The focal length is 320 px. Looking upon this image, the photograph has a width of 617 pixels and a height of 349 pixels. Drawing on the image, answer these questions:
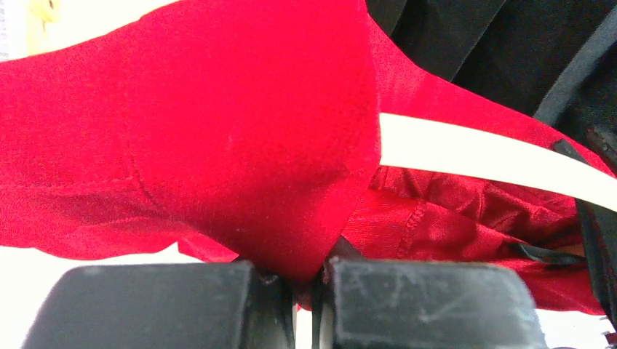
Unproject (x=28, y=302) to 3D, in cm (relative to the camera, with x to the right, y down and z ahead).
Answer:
(-30.8, 13.9, 34.2)

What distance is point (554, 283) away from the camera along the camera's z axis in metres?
0.158

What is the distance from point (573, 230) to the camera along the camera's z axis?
16.2 centimetres

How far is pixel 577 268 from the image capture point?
158 millimetres

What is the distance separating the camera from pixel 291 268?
7.3 centimetres

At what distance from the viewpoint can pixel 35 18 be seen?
0.357 meters

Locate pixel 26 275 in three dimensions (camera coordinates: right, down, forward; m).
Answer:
(-0.312, 0.110, 0.345)

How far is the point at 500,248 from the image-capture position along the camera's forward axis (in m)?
0.172

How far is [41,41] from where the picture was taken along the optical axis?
0.359m

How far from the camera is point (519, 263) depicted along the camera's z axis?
16.4 cm

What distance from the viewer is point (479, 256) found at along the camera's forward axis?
0.576ft

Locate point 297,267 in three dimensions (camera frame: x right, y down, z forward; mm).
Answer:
(-3, 21, 73)
